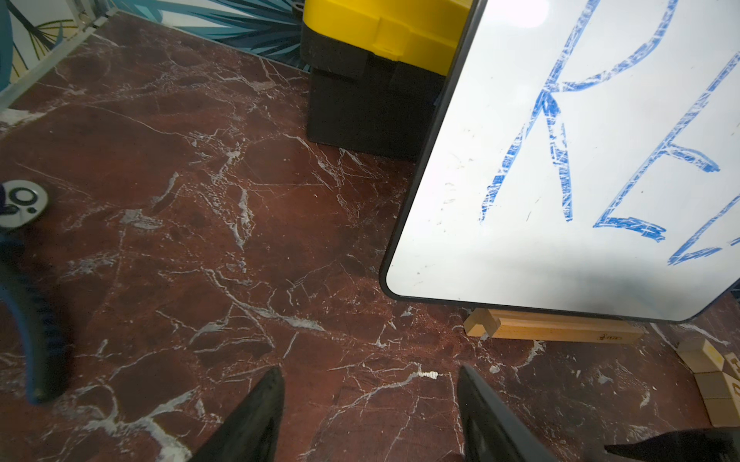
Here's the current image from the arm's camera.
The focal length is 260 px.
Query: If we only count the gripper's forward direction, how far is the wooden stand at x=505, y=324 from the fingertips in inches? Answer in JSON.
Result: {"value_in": 4.1}
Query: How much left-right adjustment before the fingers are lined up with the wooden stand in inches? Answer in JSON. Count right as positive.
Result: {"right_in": 4.7}
